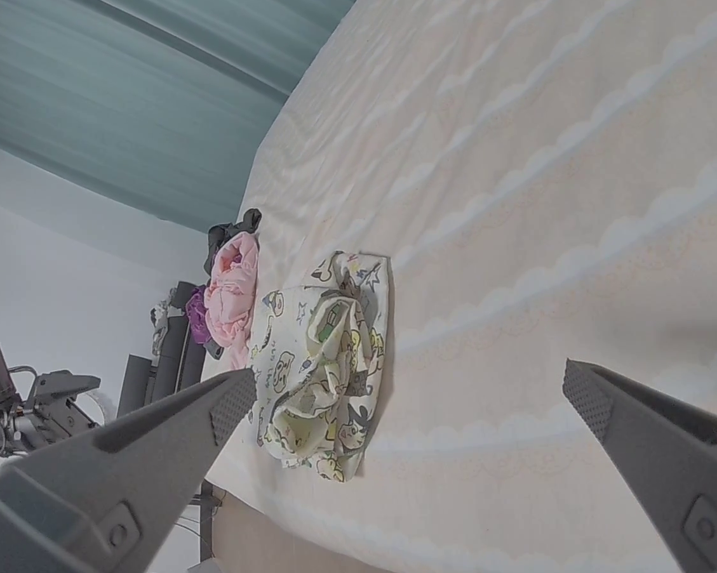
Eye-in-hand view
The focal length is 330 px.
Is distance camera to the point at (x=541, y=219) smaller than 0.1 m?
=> no
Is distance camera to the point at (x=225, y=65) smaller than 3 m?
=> yes
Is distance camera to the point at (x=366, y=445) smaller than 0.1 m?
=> no
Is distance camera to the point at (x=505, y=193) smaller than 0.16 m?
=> no
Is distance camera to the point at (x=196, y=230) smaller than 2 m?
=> no
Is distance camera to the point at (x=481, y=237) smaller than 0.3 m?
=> yes
